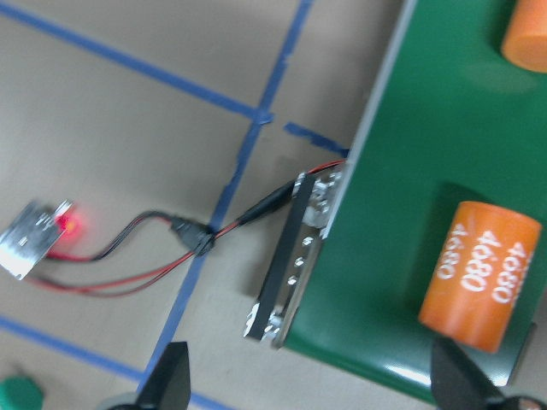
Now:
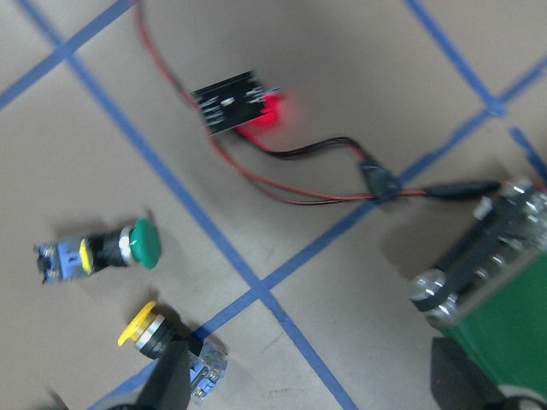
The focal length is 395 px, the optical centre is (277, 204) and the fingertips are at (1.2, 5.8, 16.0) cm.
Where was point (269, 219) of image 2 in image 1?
[122, 314]
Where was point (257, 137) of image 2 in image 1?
[73, 253]
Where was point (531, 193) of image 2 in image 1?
[312, 180]
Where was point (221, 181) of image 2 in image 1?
[63, 306]
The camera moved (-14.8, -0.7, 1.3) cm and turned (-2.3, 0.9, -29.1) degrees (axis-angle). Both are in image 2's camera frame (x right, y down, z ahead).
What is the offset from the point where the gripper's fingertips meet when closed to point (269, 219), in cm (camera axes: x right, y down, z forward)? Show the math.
In image 1: (122, 314)
Lens distortion: small
Without the rotation = (122, 314) rotated by (2.3, -0.9, 29.1) degrees = (86, 208)
Parallax in x = 86 − 269 = -183 px
Pixels from centre = 86 − 277 = -191 px
Depth = (focal length × move right − pixels from centre × move ahead) / parallax = (395 × (-14.8) − (-191) × 1.3) / (-183) = (-5846 − (-248.3)) / (-183) = -5597.7 / (-183) = 30.6 cm
Right of the camera = (x − centre x) × depth / focal length = (269 − 277) × 30.6 / 395 = -0.6 cm
Down from the camera = (y − centre y) × depth / focal length = (219 − 204) × 30.6 / 395 = 1.2 cm
Offset = (right, down, depth) − fingertips = (-0.6, 1.2, 30.6) − (1.2, 5.8, 16.0) = (-1.8, -4.6, 14.6) cm
Is that point where the fingertips would close? no
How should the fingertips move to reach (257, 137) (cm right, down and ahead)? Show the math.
In image 1: (73, 253)
Lens distortion: small
Without the rotation = (73, 253) rotated by (2.3, -0.9, 29.1) degrees = (71, 130)
Parallax in x = 71 − 257 = -186 px
Pixels from centre = 71 − 277 = -206 px
Depth = (focal length × move right − pixels from centre × move ahead) / parallax = (395 × (-14.8) − (-206) × 1.3) / (-186) = (-5846 − (-267.8)) / (-186) = -5578.2 / (-186) = 30.0 cm
Right of the camera = (x − centre x) × depth / focal length = (257 − 277) × 30.0 / 395 = -1.5 cm
Down from the camera = (y − centre y) × depth / focal length = (137 − 204) × 30.0 / 395 = -5.1 cm
Offset = (right, down, depth) − fingertips = (-1.5, -5.1, 30.0) − (1.2, 5.8, 16.0) = (-2.7, -10.9, 14.0) cm
Is that point where the fingertips would close? no
